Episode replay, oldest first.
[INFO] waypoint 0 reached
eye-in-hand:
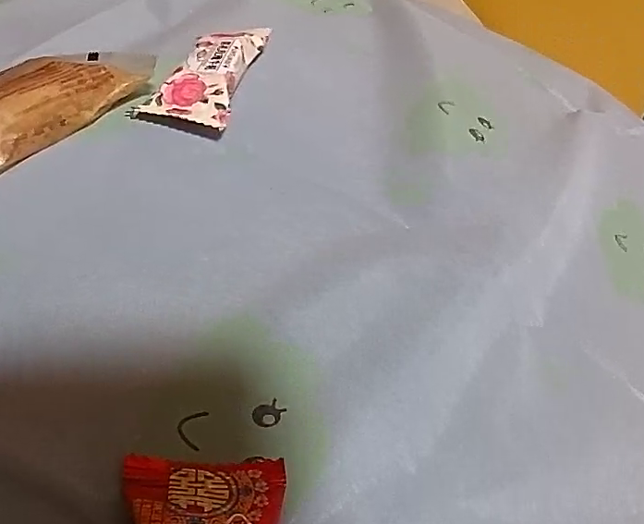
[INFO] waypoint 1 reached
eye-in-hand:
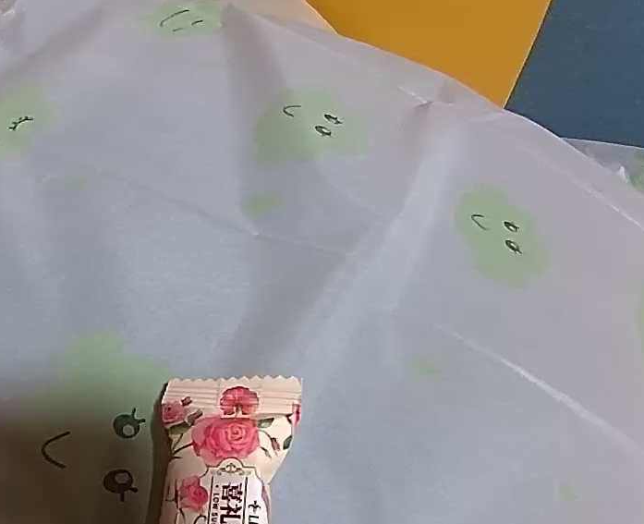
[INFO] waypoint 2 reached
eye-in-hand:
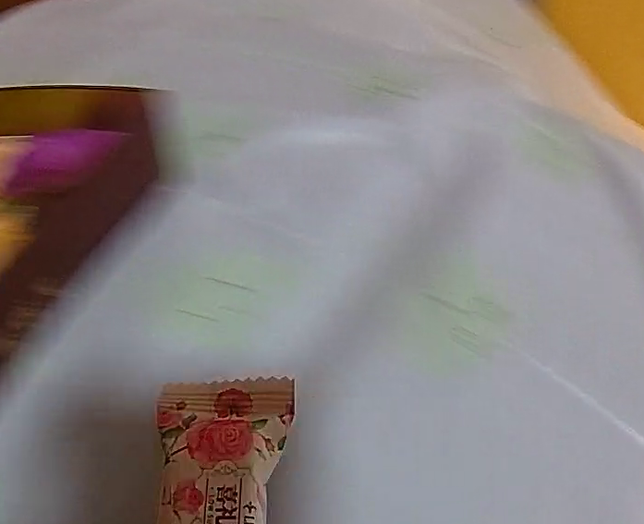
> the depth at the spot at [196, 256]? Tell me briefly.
I'd estimate 26 cm.
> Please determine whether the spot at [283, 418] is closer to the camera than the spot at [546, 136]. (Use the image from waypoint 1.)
Yes
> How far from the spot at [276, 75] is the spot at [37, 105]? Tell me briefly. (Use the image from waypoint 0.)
About 10 cm, straight-line.
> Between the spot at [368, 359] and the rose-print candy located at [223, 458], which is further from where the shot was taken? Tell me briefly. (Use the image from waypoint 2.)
That's the spot at [368, 359].
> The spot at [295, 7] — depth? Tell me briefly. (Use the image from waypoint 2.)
It's about 50 cm away.
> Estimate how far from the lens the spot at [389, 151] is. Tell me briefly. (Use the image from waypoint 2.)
That's 31 cm.
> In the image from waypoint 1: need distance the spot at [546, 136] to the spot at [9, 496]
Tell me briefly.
That's roughly 35 cm.
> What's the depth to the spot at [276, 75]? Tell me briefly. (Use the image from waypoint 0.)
24 cm or so.
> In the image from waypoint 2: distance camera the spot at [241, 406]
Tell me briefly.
Its depth is about 12 cm.
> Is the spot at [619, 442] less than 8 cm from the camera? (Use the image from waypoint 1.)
No
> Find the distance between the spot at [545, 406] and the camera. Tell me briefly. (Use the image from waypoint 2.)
21 cm from the camera.
